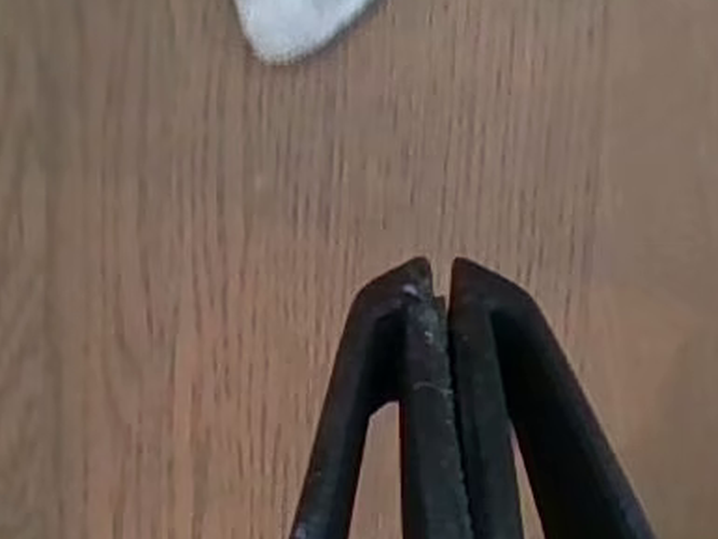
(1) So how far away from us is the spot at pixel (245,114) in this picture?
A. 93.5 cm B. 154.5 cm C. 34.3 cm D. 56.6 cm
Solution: D
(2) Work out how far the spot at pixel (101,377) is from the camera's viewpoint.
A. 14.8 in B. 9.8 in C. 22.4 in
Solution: C
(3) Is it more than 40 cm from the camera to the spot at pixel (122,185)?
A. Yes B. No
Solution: A
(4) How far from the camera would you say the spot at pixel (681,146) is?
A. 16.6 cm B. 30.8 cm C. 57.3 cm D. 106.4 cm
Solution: C
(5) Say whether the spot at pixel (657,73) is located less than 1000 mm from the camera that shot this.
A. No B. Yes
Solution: B
